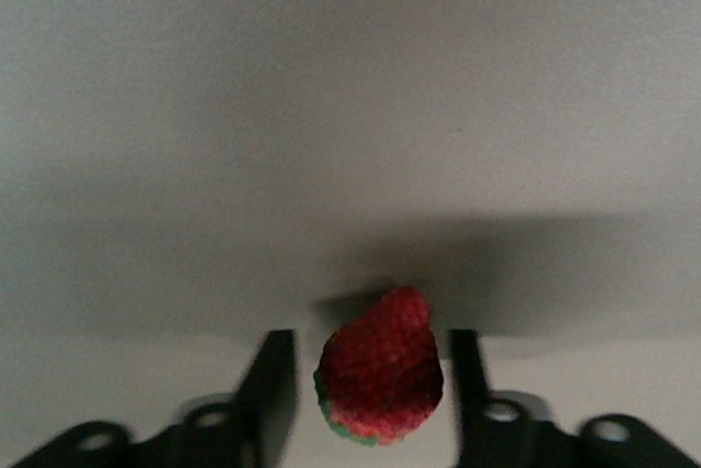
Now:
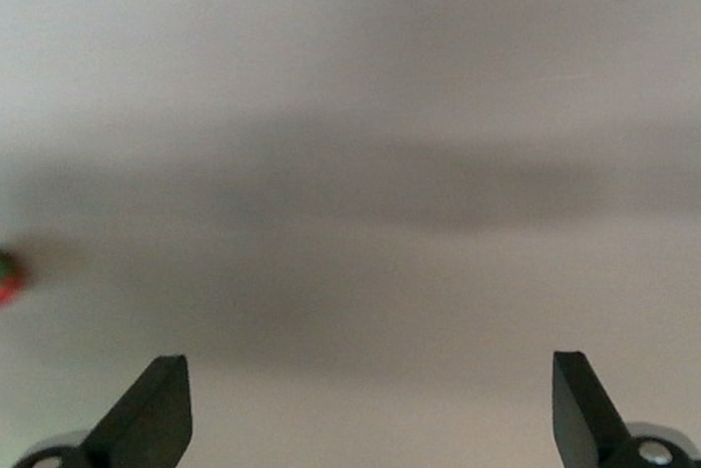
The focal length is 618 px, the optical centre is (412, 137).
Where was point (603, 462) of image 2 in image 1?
on the gripper
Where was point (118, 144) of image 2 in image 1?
out of view
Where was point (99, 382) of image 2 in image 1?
out of view
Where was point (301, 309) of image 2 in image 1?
out of view
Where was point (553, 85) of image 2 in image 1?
out of view
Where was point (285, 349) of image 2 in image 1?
out of view
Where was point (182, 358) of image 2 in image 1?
on the gripper
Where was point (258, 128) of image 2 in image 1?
out of view
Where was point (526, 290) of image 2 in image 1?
out of view
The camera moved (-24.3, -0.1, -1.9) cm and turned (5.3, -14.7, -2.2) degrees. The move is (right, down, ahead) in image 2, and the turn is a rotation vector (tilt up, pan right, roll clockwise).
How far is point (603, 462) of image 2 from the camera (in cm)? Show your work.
In image 1: it moves with the camera, so can't triangulate
Estimated depth ≈ 10.7 cm
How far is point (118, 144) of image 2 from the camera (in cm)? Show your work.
In image 1: out of view, so can't triangulate
Estimated depth ≈ 27.8 cm
